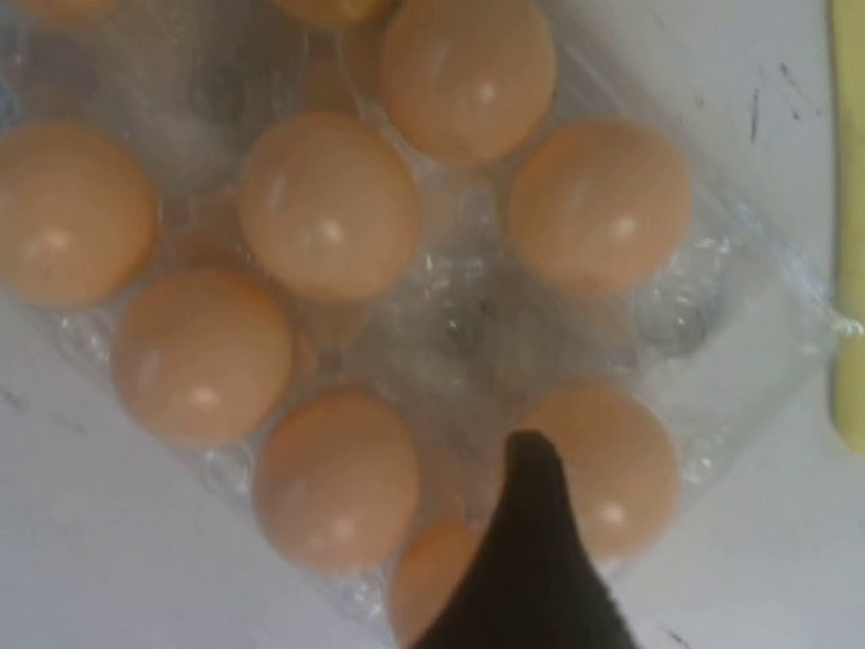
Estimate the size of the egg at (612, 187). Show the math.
True size ~ 4.3 cm
Opposite edges: (550, 281), (651, 129)
Size in the image = sqrt((651 - 550)**2 + (281 - 129)**2) = 182 px
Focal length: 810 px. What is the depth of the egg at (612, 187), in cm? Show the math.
Distance from the camera = focal length * true size / size in the image = 810 * 4.3 / 182 = 19.1 cm
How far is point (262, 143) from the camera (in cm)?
18.9
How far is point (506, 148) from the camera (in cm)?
19.9
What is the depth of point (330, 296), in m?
0.197
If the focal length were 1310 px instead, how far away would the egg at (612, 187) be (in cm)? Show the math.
Distance from the camera = focal length * true size / size in the image = 1310 * 4.3 / 182 = 31.0 cm
